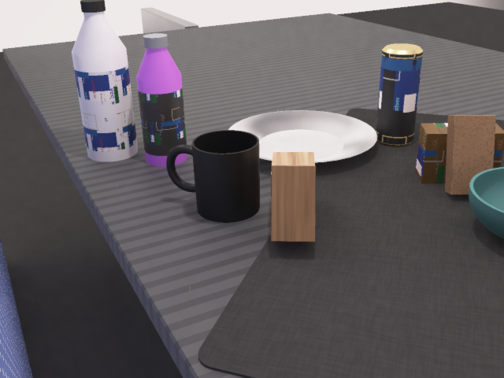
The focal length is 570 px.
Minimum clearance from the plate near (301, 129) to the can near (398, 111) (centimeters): 0.5cm
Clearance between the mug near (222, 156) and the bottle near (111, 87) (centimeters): 14.9cm
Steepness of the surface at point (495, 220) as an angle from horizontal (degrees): 81°
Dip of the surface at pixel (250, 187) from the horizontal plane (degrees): 89°
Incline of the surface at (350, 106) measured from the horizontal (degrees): 3°
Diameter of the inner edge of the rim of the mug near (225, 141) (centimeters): 6.9cm
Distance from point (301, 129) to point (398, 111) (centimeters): 15.2cm
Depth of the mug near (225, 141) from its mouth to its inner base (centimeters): 7.7cm
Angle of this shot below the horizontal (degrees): 26°
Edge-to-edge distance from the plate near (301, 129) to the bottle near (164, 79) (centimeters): 5.5cm
